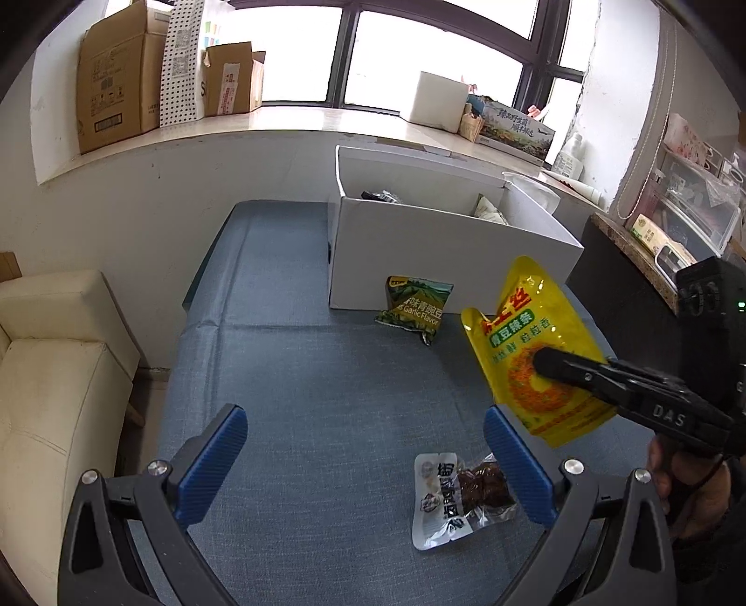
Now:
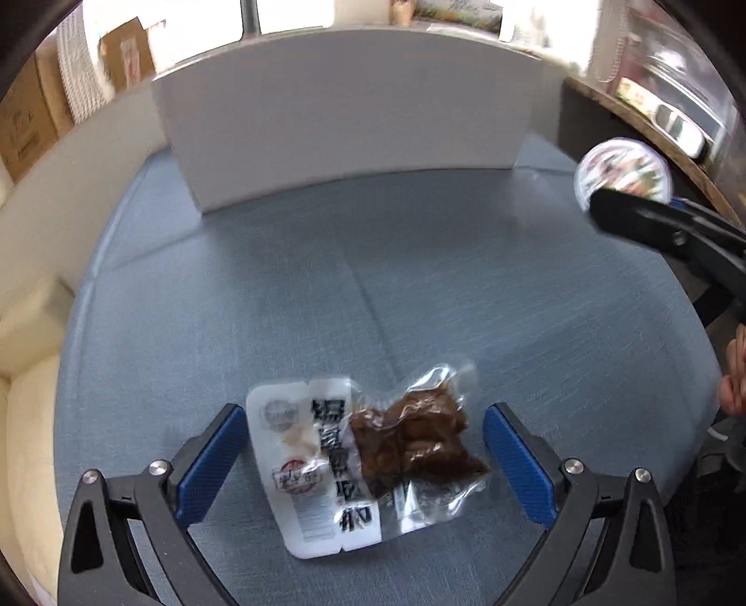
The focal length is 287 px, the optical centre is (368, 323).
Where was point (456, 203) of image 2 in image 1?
hidden
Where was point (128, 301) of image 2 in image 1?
[270, 367]
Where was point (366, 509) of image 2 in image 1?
[460, 520]
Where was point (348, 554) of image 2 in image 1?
[446, 546]
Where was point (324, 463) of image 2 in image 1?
[441, 495]
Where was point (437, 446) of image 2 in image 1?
[496, 487]
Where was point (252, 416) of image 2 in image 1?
[414, 469]
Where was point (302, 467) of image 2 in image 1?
[432, 497]
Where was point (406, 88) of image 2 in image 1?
[497, 264]
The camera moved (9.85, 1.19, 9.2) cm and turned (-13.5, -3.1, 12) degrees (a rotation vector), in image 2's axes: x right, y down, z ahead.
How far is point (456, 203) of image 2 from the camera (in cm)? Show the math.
Same point in image 1: hidden, so can't triangulate
Depth by eye: about 18.6 cm
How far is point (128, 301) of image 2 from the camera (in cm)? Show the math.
Same point in image 1: (270, 367)
Lens distortion: too large to triangulate
Depth by eye: about 14.5 cm
